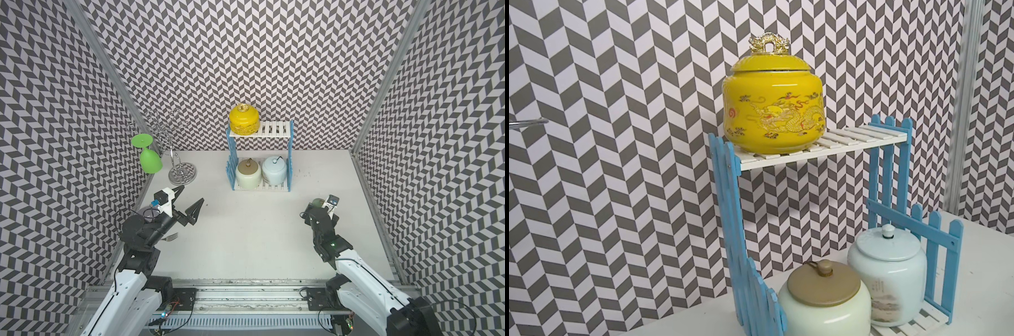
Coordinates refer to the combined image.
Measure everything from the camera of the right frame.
the yellow tea canister at pixel [773, 111]/the shelf at pixel [879, 140] farther from lens ... The shelf
the brown lid at pixel [823, 286] maximum length ... 96 millimeters
the brown lid at pixel [823, 286] real width ... 59 millimeters
measured depth of the brown lid at pixel [823, 286] ... 421 millimeters
